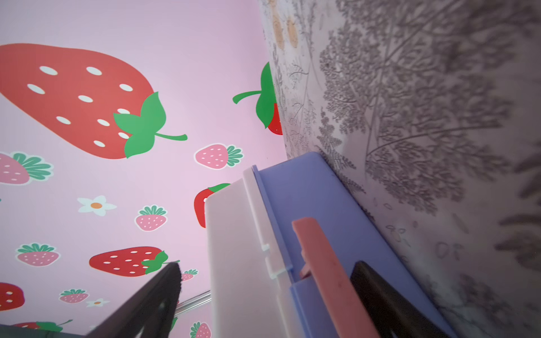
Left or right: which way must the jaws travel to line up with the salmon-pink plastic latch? right
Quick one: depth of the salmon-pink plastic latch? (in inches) 2.5
